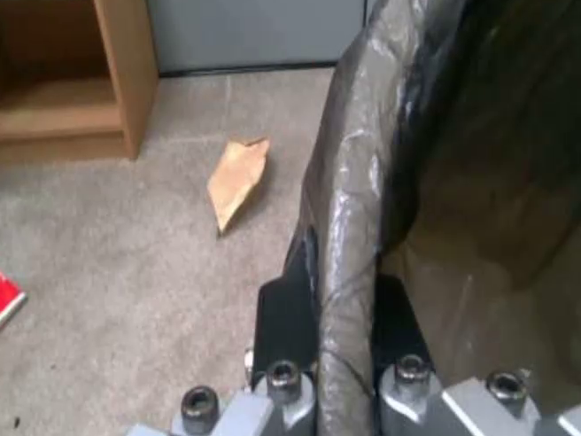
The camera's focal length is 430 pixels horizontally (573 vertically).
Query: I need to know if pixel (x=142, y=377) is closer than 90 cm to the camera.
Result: yes
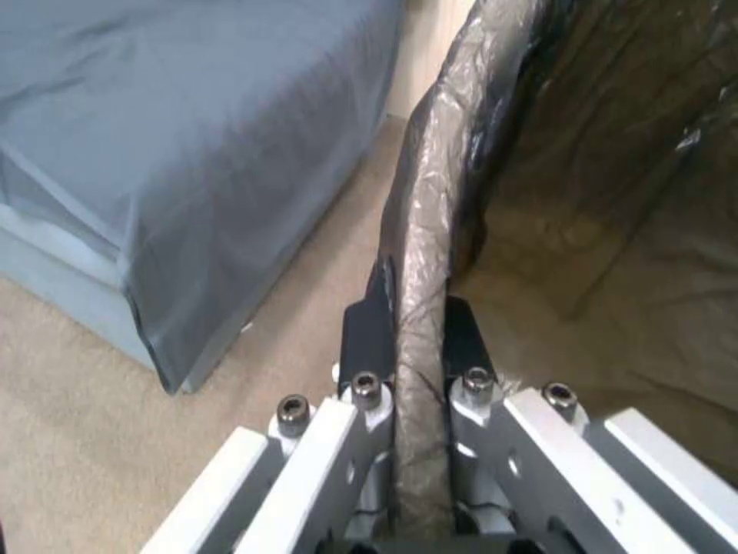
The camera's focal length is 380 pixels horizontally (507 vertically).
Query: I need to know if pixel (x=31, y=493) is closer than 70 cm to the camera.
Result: yes
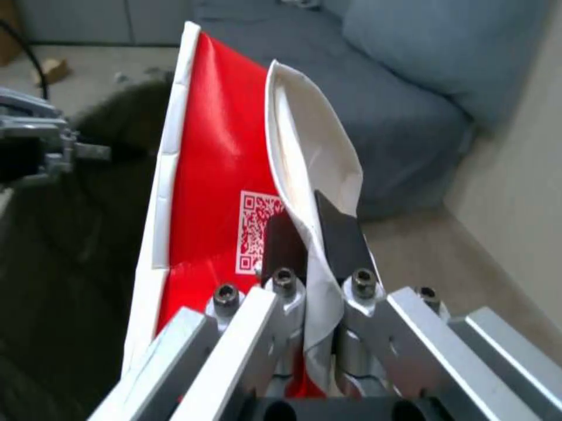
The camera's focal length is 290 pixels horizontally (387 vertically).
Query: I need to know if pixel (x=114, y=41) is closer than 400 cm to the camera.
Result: yes
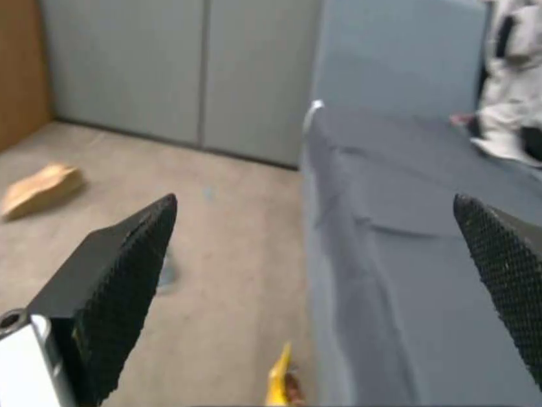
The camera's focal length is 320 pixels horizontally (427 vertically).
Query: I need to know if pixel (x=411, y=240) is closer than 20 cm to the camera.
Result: no
